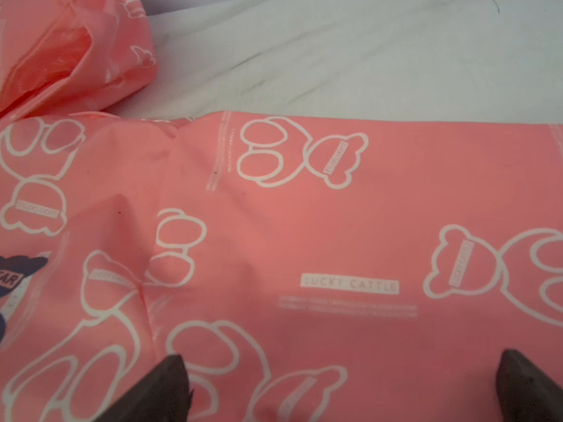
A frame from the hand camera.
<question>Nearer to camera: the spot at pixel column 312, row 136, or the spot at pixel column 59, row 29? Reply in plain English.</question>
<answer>Out of the spot at pixel column 312, row 136 and the spot at pixel column 59, row 29, closest to the camera is the spot at pixel column 312, row 136.</answer>
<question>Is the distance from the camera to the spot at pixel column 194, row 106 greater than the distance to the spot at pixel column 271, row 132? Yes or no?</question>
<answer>yes</answer>
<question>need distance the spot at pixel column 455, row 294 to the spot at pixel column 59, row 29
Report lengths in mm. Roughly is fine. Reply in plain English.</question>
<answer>As the crow flies, the spot at pixel column 455, row 294 to the spot at pixel column 59, row 29 is 305 millimeters.</answer>
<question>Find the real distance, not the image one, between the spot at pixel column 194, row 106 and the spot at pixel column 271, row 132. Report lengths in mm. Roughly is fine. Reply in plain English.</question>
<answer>The direct distance between the spot at pixel column 194, row 106 and the spot at pixel column 271, row 132 works out to 97 millimeters.</answer>
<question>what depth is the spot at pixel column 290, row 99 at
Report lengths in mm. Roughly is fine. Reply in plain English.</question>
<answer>The depth at the spot at pixel column 290, row 99 is 228 millimeters.</answer>
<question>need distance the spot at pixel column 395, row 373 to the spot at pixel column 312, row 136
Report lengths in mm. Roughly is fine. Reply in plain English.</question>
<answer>A straight line from the spot at pixel column 395, row 373 to the spot at pixel column 312, row 136 would be 115 millimeters long.</answer>
